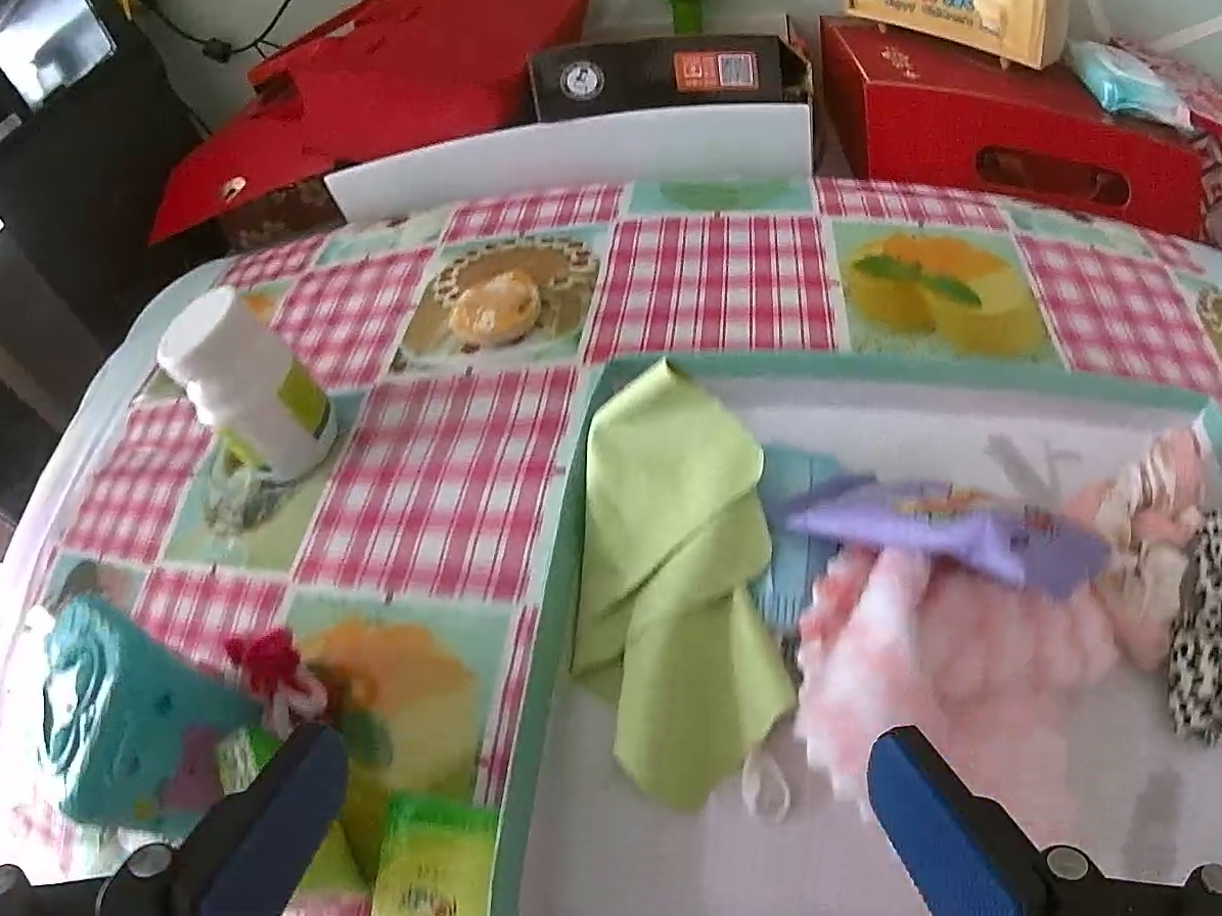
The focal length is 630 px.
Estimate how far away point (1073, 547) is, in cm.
13.9
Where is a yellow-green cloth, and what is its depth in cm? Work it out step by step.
Position in the image: (673, 642)
Opposite edges: (641, 376), (700, 805)
Apparent size = sqrt((700 - 641)^2 + (805 - 376)^2) = 433 px
True size: about 14.5 cm
Distance from the camera = focal length * true size / apparent size = 630 * 14.5 / 433 = 21.1 cm
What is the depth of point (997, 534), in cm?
13.8
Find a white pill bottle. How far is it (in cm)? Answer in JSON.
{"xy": [253, 393], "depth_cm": 25.4}
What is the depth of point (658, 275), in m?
0.319
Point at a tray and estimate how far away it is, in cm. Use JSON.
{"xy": [633, 900], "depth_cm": 17.6}
